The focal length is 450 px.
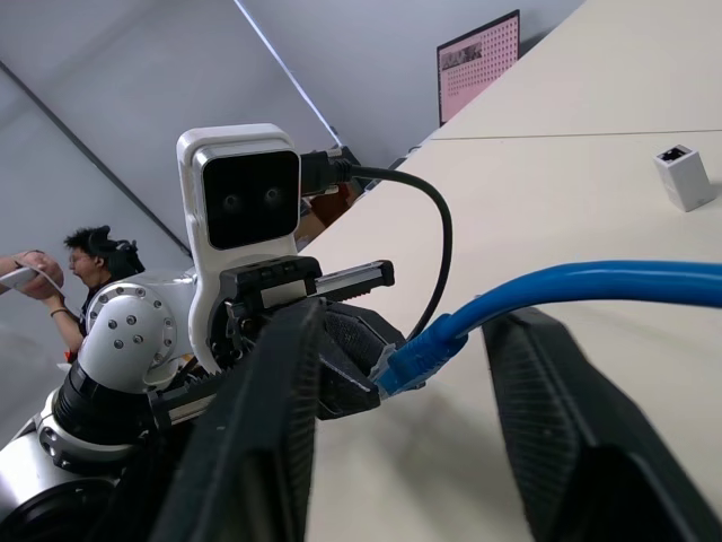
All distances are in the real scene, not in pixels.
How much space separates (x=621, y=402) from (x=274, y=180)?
0.146m

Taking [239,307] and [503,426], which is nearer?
[503,426]

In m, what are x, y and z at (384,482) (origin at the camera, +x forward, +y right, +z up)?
(0.249, 0.016, -0.117)

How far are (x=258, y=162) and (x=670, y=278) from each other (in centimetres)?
14.3

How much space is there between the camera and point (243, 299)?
0.176 m

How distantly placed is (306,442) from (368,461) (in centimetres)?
21.7

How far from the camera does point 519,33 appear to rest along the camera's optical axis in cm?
95.7

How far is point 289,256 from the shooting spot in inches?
7.91

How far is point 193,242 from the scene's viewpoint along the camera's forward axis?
18.5 centimetres

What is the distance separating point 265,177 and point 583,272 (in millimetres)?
135

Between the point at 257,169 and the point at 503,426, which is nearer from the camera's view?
the point at 503,426

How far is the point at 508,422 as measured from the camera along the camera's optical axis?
0.082 meters

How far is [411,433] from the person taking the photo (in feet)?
0.868

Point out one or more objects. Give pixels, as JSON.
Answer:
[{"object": "cable", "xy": [565, 283]}, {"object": "person", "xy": [86, 264]}]

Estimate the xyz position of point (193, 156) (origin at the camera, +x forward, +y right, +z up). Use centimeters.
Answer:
(16.7, -6.1, 4.4)

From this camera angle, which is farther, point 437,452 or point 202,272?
point 437,452

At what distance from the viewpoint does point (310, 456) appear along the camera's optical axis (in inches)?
2.89

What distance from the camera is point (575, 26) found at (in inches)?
25.06
